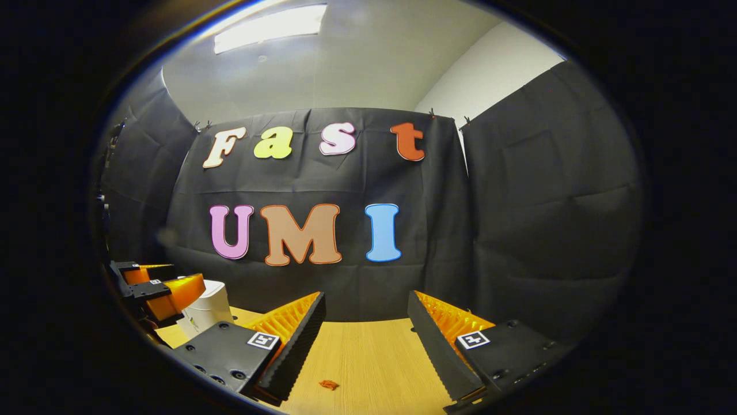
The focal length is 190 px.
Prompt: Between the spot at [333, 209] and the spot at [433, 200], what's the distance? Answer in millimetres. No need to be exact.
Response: 494 millimeters

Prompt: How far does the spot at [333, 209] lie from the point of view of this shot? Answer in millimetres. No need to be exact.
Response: 842 millimeters

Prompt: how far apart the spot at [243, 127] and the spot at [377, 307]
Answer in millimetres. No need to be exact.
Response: 1404 millimeters

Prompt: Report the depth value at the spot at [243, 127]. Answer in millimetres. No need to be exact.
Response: 876 millimeters

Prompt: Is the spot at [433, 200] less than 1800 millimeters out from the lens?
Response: yes

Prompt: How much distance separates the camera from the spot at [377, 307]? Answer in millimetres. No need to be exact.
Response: 807 millimeters

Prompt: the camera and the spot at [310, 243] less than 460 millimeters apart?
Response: no

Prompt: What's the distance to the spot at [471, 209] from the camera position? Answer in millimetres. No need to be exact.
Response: 915 millimeters

